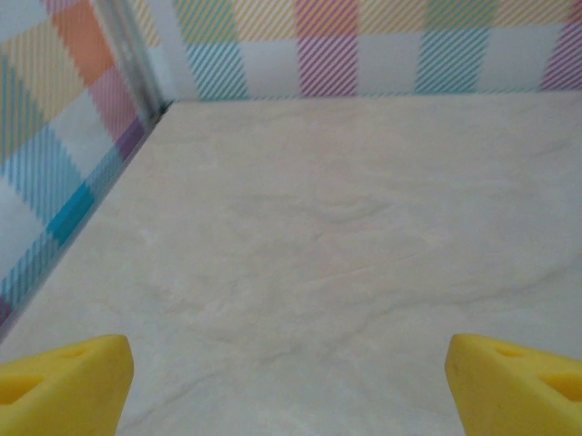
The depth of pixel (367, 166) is 41.3 centimeters.
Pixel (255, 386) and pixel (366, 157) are 28.4 centimeters apart.
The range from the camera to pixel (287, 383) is 25.1 centimeters.
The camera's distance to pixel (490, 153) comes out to 40.6 centimeters.
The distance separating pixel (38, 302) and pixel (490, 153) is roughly 49.1 centimeters.
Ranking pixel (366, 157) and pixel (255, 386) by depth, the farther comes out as pixel (366, 157).
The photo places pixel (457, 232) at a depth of 33.0 centimeters.
